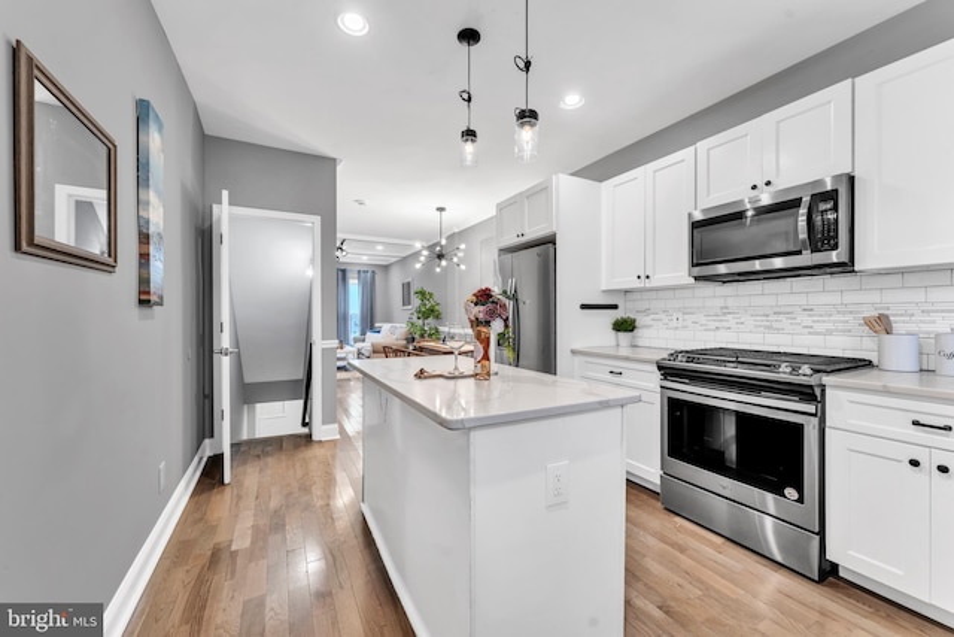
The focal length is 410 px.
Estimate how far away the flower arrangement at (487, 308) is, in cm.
183.5
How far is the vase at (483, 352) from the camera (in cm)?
193.1
